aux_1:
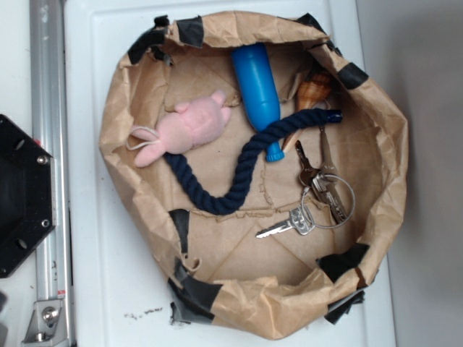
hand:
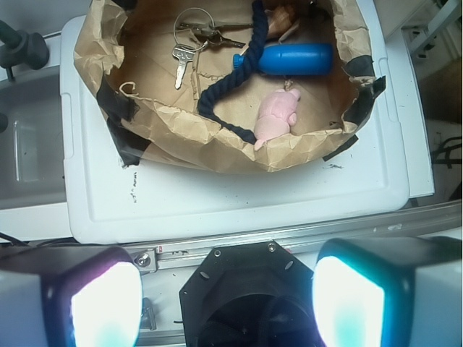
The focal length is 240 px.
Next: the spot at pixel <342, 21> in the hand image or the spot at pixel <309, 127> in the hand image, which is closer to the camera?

spot at pixel <342, 21> in the hand image

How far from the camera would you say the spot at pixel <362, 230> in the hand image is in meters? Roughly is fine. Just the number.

0.28

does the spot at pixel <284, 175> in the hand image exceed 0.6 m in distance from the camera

no

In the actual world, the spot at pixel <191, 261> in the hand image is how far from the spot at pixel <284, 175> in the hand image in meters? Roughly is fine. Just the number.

0.15

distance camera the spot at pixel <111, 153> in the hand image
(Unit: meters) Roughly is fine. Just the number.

0.29

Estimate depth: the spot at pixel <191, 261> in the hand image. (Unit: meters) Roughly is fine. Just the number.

0.28

